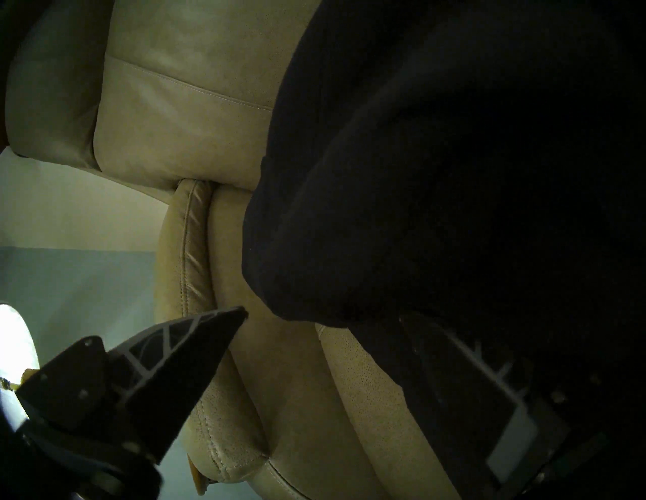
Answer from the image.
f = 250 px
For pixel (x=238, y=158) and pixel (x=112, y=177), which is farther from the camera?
The farther one is pixel (x=112, y=177).
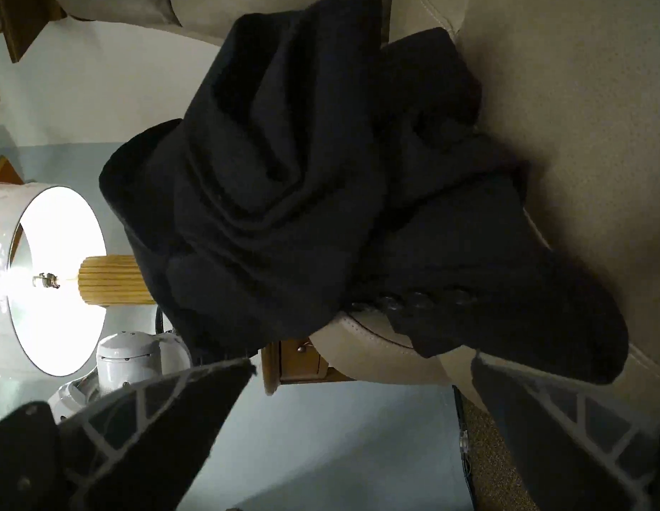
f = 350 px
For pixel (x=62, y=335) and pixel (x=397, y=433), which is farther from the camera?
The farther one is pixel (x=397, y=433).
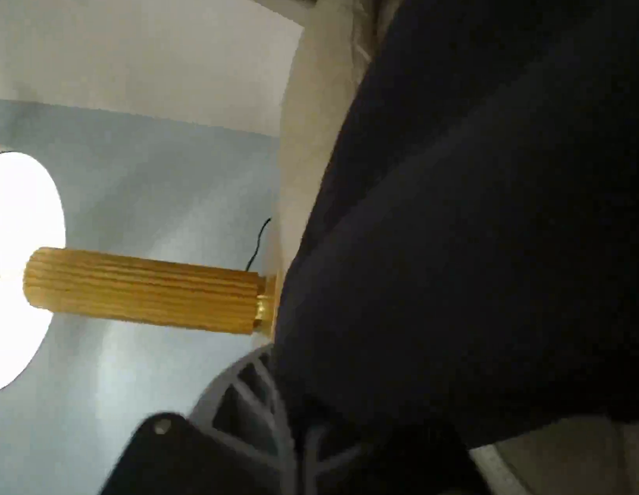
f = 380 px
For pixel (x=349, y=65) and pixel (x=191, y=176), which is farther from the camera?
The farther one is pixel (x=191, y=176).
